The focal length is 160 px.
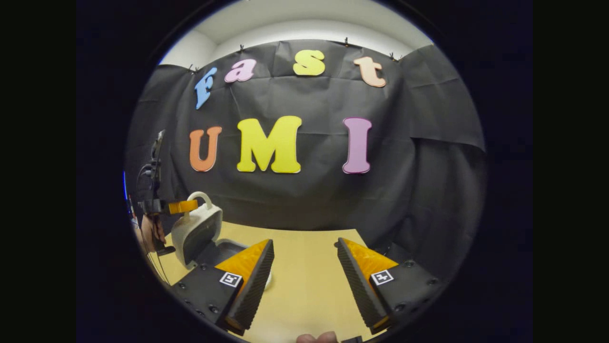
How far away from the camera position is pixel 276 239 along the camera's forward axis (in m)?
0.800

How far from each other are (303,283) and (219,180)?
792 millimetres

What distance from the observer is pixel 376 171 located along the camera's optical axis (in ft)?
2.714

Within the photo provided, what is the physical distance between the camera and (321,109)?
75.1cm

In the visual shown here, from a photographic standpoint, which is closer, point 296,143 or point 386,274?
point 386,274

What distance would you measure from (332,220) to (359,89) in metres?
0.907

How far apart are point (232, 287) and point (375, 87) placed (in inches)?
43.41

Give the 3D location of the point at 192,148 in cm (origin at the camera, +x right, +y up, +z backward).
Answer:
(-74.3, 29.0, -83.6)

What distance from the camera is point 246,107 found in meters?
0.761

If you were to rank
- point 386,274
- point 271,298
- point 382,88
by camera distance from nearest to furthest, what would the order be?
point 386,274 < point 271,298 < point 382,88

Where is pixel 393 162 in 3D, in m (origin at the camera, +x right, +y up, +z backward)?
(0.549, 0.163, -0.812)

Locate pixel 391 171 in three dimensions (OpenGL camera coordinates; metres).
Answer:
(0.535, 0.102, -0.825)

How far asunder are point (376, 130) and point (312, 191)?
55.0 cm

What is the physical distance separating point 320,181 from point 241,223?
589mm

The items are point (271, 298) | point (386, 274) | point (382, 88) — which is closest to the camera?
point (386, 274)

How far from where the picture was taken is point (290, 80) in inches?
27.79

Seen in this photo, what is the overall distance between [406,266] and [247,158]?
87.5cm

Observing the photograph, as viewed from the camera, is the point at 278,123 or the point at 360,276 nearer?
the point at 360,276

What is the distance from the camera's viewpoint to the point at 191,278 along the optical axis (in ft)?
0.201

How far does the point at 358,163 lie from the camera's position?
0.808 meters

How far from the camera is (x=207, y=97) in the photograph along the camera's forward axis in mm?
737

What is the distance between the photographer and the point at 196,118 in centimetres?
78.5
